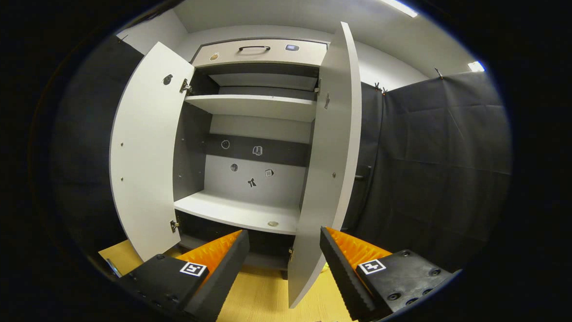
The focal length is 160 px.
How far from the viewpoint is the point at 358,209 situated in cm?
111.4

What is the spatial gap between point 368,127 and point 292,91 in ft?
2.414

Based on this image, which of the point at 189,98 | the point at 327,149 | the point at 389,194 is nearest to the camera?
the point at 327,149

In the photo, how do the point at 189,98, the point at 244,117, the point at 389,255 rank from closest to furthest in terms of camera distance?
the point at 389,255 → the point at 189,98 → the point at 244,117

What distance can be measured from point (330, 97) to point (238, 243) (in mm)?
316

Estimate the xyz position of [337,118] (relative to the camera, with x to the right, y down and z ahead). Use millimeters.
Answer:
(84, -78, 234)

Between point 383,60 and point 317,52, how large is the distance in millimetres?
1548

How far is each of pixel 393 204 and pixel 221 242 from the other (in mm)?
1091

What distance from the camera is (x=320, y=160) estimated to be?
12.76 inches

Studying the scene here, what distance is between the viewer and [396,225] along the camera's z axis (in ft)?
2.436

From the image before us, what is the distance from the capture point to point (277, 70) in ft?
1.569

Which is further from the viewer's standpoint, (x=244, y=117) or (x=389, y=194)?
(x=389, y=194)

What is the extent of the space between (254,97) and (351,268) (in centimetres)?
48.2

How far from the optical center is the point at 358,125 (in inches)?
7.01

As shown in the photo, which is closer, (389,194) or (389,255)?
(389,255)

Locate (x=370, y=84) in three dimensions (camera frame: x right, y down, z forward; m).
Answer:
(0.777, -0.786, 1.095)

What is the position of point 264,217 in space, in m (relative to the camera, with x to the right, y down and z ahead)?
(-0.082, 0.243, 0.552)

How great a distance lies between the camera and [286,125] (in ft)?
2.428

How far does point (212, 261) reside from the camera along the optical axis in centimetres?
7.8

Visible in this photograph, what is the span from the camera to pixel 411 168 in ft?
2.438

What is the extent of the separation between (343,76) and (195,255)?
31.3cm

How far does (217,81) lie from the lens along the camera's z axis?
0.594 m

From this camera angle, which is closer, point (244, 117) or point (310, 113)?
point (310, 113)
